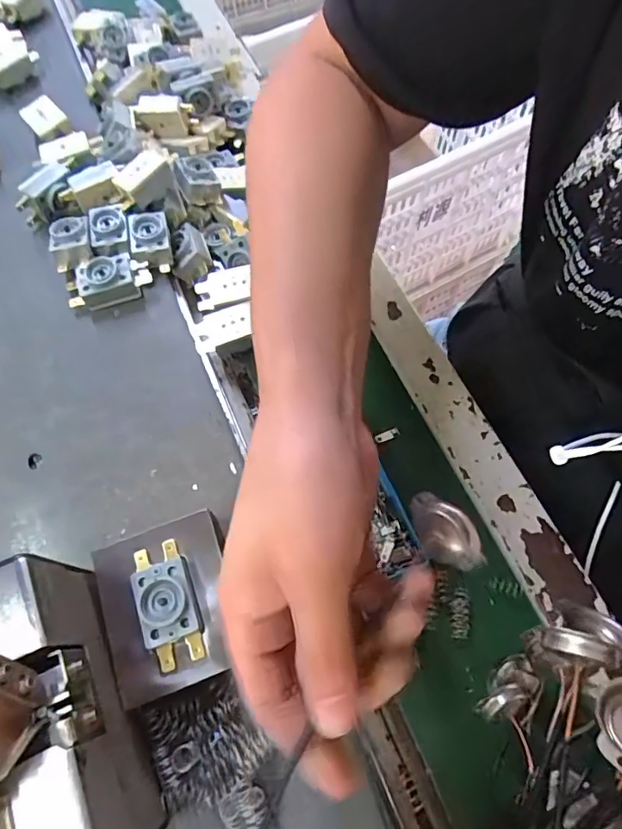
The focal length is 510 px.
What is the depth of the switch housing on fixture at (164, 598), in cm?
25.6
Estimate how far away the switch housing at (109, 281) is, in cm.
36.0
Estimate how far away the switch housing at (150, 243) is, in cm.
37.5
